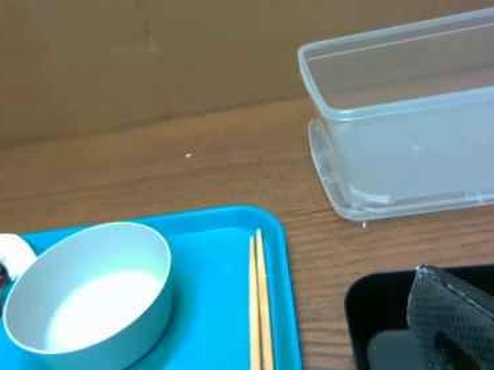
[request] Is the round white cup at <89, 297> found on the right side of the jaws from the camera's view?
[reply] no
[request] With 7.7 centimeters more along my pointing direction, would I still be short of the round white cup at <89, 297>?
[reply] yes
